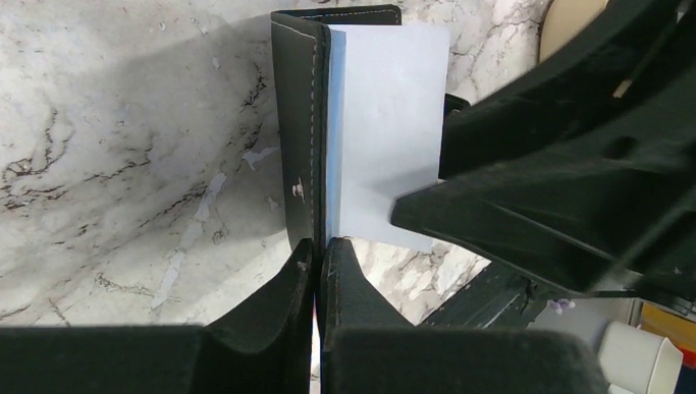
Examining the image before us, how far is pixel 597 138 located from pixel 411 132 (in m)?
0.059

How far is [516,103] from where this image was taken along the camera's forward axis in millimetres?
176

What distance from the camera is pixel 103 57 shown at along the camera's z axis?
0.482ft

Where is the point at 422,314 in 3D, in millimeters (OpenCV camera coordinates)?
(56, 89, 336)

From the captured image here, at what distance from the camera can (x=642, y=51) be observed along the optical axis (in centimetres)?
16.0

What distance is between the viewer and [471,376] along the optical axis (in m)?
0.032

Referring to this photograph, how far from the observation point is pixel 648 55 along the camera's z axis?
0.160 meters

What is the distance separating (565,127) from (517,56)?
16.5 cm

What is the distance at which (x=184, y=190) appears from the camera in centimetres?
18.0

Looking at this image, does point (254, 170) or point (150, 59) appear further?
point (254, 170)

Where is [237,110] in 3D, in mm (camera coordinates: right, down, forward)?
(-47, -37, 186)

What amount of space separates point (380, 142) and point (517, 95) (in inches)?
2.41

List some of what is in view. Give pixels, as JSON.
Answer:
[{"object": "card holder", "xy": [301, 96]}]

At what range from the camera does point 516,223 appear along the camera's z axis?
0.544 feet

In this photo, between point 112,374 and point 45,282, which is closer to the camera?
point 112,374

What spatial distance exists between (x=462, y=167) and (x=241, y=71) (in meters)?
0.105

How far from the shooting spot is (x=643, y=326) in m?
0.906

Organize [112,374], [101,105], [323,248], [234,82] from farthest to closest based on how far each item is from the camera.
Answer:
[234,82]
[101,105]
[323,248]
[112,374]
